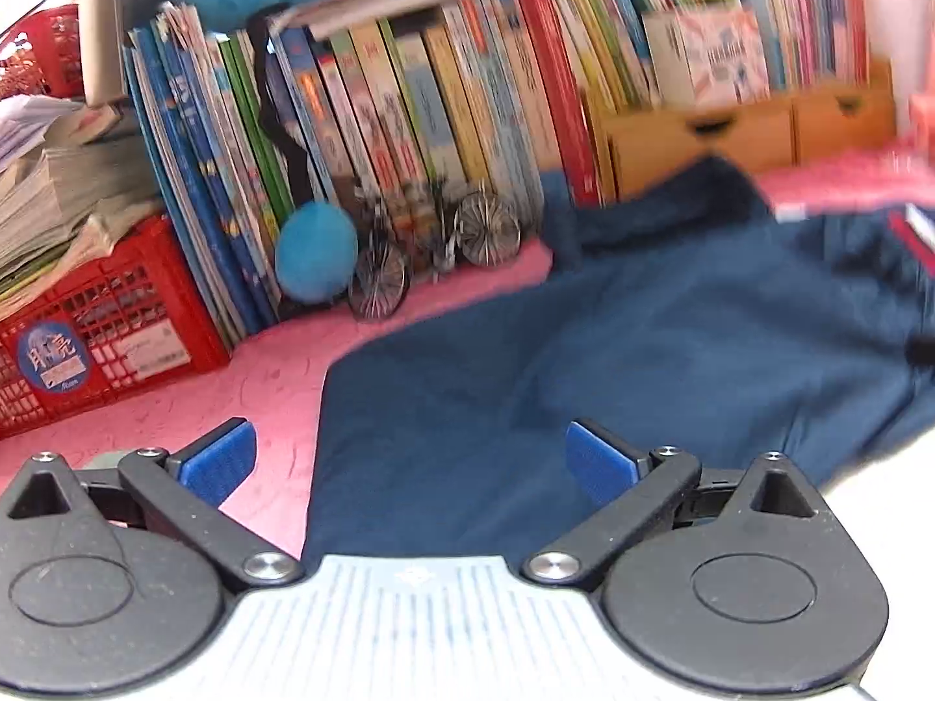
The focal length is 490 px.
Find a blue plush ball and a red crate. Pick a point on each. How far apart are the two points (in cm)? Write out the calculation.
Blue plush ball: at (316, 257), depth ≈ 35.3 cm
Red crate: at (124, 324), depth ≈ 36.7 cm
Difference across the image ≈ 18.5 cm
Depth difference = 36.7 - 35.3 = 1.4 cm
Distance = sqrt(difference across the image^2 + depth difference^2) = sqrt(18.5^2 + 1.4^2) = 18.6 cm
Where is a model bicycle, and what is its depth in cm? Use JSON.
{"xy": [481, 225], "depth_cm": 40.4}
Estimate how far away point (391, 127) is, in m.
0.382
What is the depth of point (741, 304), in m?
0.207
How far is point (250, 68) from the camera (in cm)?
33.5
